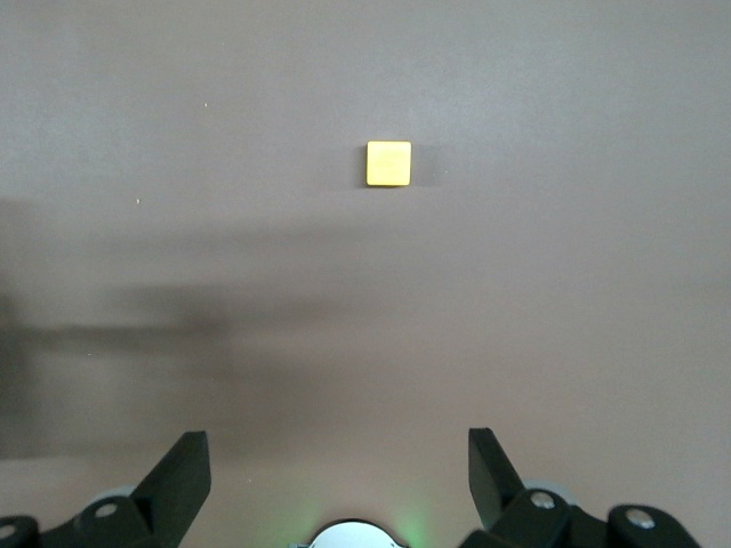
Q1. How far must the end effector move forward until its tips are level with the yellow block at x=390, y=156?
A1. Roughly 37.6 centimeters

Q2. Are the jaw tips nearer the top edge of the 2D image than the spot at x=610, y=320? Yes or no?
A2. No

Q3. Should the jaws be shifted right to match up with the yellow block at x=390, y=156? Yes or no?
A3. Yes

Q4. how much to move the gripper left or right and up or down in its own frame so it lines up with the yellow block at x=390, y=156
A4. Right: 4.0 centimeters, up: 15.7 centimeters

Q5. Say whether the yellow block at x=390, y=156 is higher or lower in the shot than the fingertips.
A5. Higher

